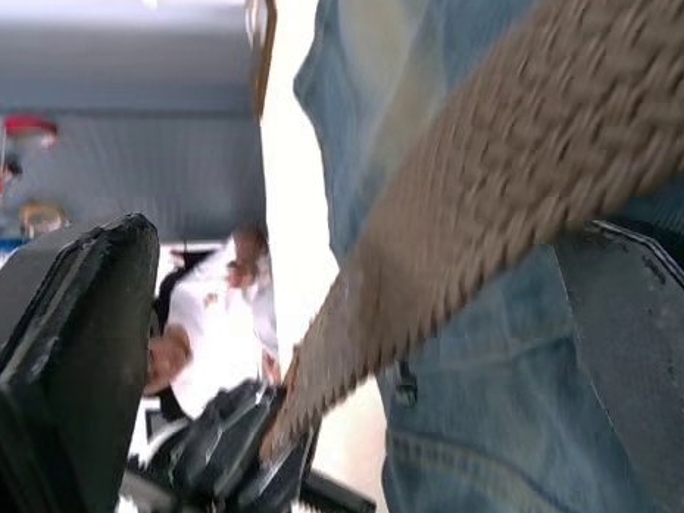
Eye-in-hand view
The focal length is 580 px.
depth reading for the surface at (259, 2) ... 72.0 centimetres
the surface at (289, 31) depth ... 61.9 centimetres
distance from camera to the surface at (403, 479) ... 33.8 centimetres
